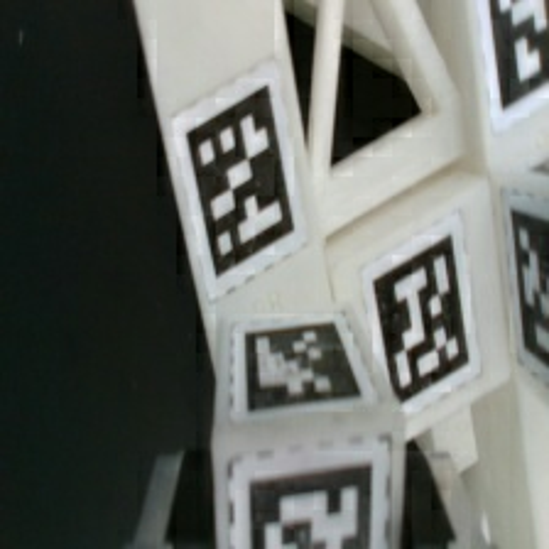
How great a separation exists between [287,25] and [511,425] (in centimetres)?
13.1

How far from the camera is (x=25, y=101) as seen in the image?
17.9 centimetres

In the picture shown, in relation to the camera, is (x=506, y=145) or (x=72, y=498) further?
(x=72, y=498)

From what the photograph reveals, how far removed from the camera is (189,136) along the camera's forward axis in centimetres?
11.8

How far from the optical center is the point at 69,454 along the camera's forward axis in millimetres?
201

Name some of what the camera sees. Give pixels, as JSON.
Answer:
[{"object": "small white block", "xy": [307, 479]}]

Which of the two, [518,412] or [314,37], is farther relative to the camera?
[314,37]

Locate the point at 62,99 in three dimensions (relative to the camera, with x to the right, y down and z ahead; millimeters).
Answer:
(-100, -44, 179)

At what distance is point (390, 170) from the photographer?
0.13m

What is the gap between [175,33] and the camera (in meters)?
0.12

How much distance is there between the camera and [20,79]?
0.582 feet

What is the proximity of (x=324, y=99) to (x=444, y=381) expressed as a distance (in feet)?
0.22

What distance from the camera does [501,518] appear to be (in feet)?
0.50

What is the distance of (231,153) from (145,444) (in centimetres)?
12.3

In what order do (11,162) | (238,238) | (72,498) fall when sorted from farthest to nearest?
(72,498) → (11,162) → (238,238)

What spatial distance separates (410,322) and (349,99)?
0.08 meters

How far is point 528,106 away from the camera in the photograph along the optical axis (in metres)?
0.13

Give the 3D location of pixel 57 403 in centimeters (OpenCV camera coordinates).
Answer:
(-11.2, 3.8, 19.7)
